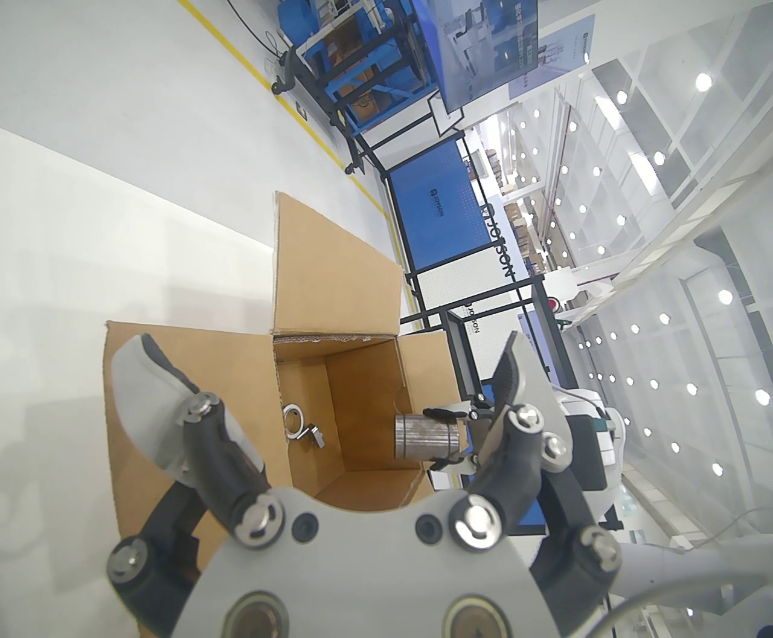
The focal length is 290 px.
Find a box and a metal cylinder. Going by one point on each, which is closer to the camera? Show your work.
Box: at (350, 286), depth ≈ 35.9 cm
Metal cylinder: at (420, 437), depth ≈ 30.9 cm
Compare the depths: 30.9 < 35.9
Closer: metal cylinder
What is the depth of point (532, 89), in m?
2.980
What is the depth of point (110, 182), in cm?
29.6
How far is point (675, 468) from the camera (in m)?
3.952
